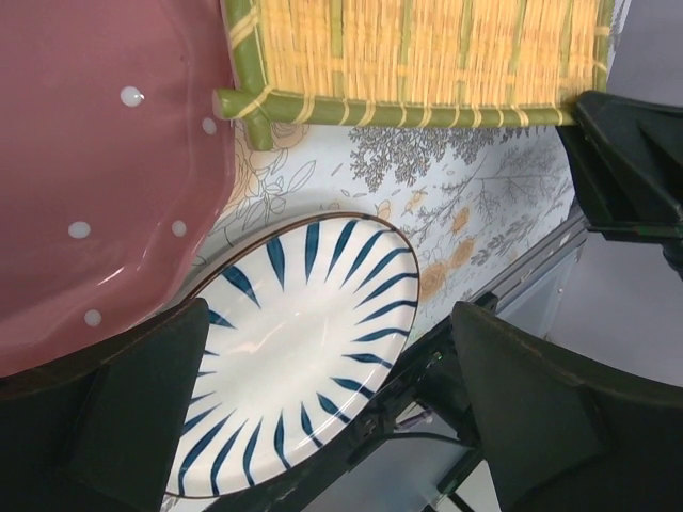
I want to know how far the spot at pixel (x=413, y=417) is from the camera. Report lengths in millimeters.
Somewhere near 454 mm.
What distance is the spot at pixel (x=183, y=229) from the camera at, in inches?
6.5 in.
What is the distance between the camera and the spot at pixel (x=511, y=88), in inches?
I'd say 8.0 in.
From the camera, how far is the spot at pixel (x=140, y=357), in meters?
Its depth is about 0.099 m.
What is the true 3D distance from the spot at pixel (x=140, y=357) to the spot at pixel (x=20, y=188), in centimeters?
Somewhere around 7.6 cm.
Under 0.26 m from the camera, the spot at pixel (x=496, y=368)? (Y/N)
Y
